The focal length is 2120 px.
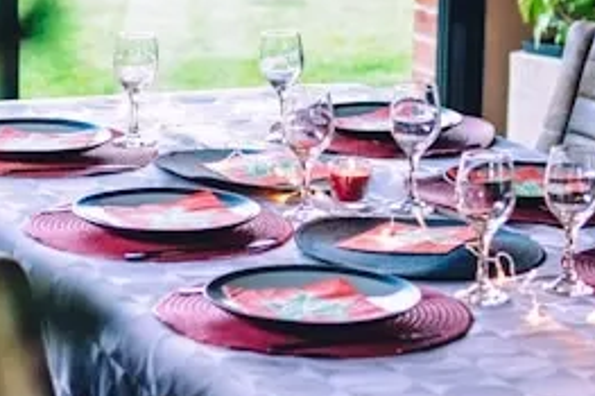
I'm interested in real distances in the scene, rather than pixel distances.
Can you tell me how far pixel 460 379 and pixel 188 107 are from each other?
4.89ft

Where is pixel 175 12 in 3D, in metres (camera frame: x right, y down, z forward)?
(-0.30, -0.45, 5.13)

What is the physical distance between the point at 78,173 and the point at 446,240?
628mm

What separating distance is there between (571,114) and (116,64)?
0.92 meters

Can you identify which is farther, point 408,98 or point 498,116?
point 498,116

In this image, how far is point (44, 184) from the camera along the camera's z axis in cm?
296

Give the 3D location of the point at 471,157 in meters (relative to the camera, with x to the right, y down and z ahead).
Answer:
(0.20, -0.05, 2.43)

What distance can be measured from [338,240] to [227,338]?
1.51 feet

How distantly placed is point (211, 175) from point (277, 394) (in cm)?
96

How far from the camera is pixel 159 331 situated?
2251mm

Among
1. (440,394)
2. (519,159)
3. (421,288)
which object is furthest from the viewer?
(519,159)

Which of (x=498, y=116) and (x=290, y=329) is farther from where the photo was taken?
(x=498, y=116)

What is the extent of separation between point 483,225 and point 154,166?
79 centimetres

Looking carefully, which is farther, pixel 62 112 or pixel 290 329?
pixel 62 112

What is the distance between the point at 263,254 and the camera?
2.61 metres

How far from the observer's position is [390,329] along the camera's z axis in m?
2.29

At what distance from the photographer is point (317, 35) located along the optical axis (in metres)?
5.31

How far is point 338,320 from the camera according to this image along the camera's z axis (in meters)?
2.24

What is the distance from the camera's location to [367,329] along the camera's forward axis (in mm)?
2258

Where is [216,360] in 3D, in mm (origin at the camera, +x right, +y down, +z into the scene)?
(-83, 166, 2155)

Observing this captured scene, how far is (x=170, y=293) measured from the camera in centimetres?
240

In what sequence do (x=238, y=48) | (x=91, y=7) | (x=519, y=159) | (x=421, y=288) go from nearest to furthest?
(x=91, y=7), (x=421, y=288), (x=519, y=159), (x=238, y=48)

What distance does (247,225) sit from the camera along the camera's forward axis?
274cm
